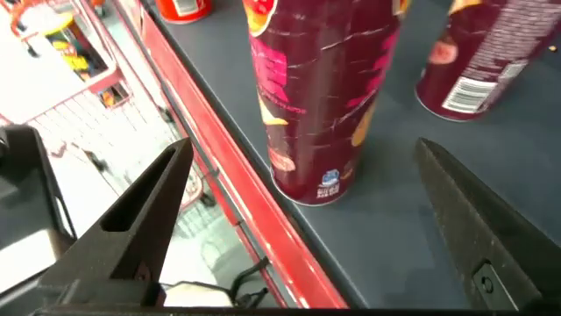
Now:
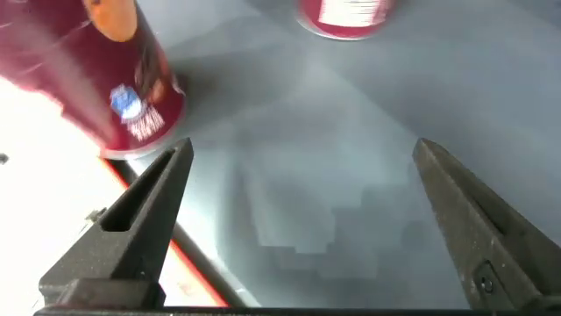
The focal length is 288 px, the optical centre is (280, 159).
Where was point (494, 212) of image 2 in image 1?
on the gripper
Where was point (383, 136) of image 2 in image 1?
hidden
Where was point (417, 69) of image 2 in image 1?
[535, 157]
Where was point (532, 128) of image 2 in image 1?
out of view
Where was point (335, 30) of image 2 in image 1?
[457, 113]
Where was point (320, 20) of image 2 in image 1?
[445, 105]
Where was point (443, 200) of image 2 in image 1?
on the gripper
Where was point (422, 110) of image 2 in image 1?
[540, 194]
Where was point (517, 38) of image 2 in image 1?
out of view
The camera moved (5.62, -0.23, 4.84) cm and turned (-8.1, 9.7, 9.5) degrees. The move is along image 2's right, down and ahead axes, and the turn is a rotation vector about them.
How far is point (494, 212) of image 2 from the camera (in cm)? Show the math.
Match in image 1: it moves with the camera, so can't triangulate
Depth by eye ≈ 8.4 cm
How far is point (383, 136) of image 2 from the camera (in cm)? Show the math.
Match in image 1: hidden, so can't triangulate
Depth by eye ≈ 17.7 cm
